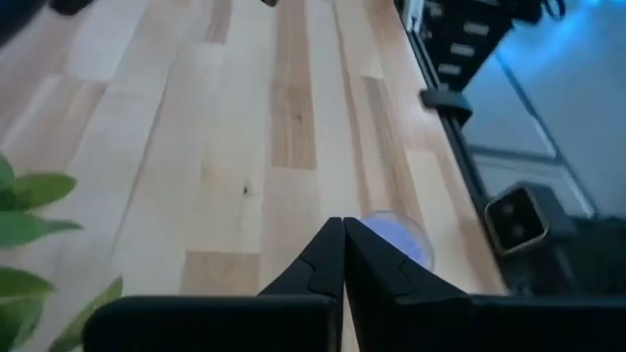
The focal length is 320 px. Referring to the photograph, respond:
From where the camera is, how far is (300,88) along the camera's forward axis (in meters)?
0.32

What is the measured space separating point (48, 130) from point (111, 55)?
0.320ft

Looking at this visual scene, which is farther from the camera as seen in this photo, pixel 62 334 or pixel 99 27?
pixel 99 27

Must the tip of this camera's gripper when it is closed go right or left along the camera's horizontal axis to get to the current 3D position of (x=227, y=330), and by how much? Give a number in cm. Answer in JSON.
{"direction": "left", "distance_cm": 2.0}

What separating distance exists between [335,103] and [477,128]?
174.1 cm

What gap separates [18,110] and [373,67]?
0.33 m

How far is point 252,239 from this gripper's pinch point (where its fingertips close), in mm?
120

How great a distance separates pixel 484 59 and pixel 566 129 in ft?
6.22

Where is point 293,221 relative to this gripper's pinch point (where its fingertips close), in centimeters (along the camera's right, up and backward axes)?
(-2.5, -1.1, -12.0)

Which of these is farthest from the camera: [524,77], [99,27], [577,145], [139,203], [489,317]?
[524,77]

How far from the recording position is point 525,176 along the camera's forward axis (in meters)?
1.64

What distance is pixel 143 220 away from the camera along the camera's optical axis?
20.5 cm

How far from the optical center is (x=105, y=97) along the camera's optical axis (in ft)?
0.84

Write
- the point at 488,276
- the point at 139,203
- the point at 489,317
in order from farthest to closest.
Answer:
the point at 488,276 → the point at 139,203 → the point at 489,317

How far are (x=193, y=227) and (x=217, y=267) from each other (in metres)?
0.03

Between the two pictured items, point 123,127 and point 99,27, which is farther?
point 99,27

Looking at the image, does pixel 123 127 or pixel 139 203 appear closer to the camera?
pixel 139 203

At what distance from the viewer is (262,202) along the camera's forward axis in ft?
0.76

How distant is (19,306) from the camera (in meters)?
0.16

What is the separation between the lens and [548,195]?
22.9 centimetres

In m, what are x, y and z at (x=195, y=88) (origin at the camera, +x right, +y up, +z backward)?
(-0.108, 0.082, -0.285)

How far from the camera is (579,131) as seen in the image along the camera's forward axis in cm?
202.1

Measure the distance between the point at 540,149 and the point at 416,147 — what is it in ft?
6.36

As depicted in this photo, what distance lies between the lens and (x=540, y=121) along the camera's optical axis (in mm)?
1987

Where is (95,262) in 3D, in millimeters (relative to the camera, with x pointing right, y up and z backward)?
(-129, -49, -184)

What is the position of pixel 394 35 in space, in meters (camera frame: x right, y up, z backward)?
(0.108, 0.196, -0.429)

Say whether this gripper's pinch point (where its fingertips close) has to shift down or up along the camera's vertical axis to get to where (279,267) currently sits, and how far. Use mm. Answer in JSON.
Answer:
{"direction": "down", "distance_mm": 39}
